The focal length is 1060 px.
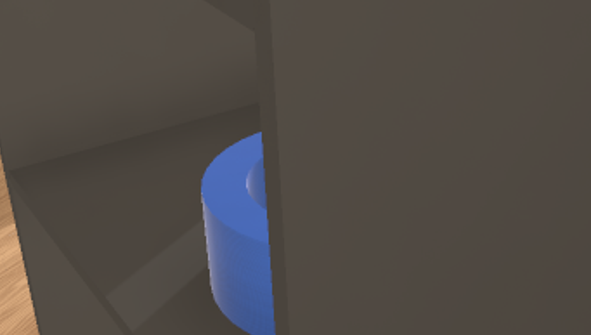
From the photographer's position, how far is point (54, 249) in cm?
59.6

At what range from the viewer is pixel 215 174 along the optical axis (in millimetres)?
449

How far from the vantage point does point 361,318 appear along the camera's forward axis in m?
0.296

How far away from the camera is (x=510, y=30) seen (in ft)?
0.923

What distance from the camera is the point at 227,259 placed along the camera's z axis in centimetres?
42.0
